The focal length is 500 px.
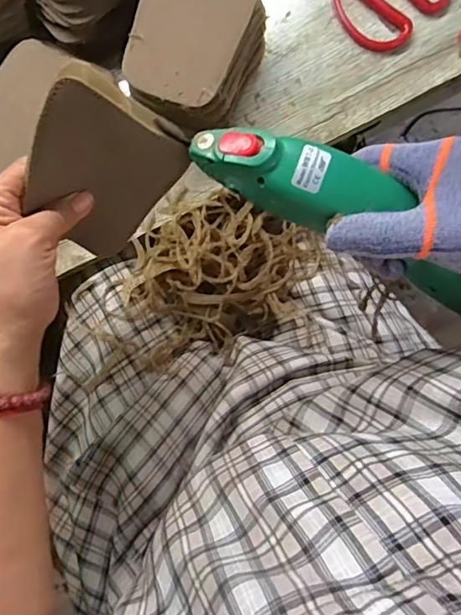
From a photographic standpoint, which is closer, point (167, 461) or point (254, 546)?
point (254, 546)

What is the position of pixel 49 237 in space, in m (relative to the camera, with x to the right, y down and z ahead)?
(-0.114, -0.044, 0.305)

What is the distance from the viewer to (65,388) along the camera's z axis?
1.516 feet

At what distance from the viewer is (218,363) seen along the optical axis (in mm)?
478

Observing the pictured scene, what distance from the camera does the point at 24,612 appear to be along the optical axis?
0.292 meters

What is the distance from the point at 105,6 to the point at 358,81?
244mm

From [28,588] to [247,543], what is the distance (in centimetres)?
14.4

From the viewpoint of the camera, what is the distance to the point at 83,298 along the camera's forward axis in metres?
0.453

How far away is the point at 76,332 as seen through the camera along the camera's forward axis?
0.454m

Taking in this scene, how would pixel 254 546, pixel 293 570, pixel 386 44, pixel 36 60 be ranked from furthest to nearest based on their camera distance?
pixel 386 44 > pixel 36 60 > pixel 254 546 > pixel 293 570

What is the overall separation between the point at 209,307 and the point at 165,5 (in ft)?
0.864

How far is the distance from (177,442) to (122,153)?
0.808ft

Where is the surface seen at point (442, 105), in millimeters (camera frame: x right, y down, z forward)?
(433, -418, 1055)

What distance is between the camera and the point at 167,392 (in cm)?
43.8

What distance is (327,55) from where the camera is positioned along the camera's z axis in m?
0.486

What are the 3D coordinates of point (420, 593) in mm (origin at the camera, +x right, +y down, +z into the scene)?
(66, 101, 192)

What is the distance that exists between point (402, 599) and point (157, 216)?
345 mm

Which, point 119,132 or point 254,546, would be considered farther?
point 119,132

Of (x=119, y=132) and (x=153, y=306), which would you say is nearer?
(x=119, y=132)

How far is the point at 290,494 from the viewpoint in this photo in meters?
0.251

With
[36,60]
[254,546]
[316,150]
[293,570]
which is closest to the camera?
[293,570]

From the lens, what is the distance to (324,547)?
22.6 centimetres

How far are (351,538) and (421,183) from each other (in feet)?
0.592
